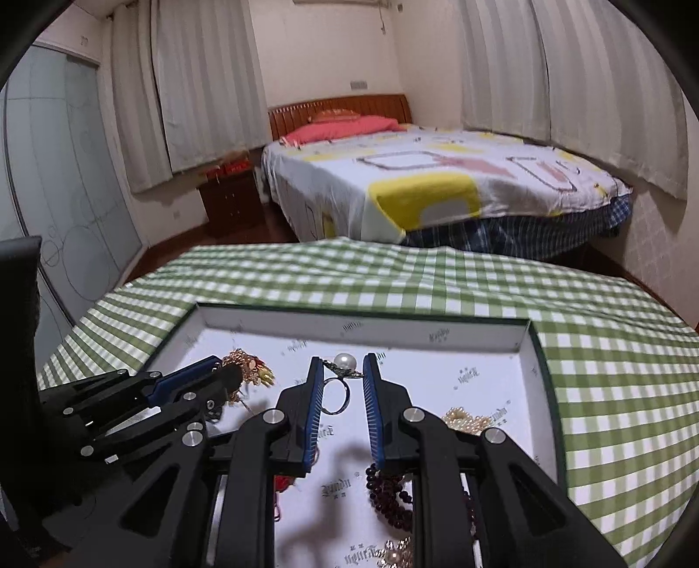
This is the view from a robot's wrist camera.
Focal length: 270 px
Not the pixel distance, the real one: how far is point column 158, row 137 from point column 492, row 212? Report lengths in centimeters.
231.4 centimeters.
What's the as-the-crow-flies distance from point column 235, row 126 to point column 426, row 119? Report lengths in centimeters.
167.5 centimeters.
distance camera point column 482, row 271
Report lengths in centimeters.
31.7 centimeters.
camera to point column 347, row 466 distance pls
Report lengths in centimeters.
14.4 centimeters.
Along the viewing direction, how far away is point column 158, row 137? Report lengths in centimeters.
146.5 centimeters.
closer one? point column 492, row 212 / point column 202, row 302
Point column 202, row 302.
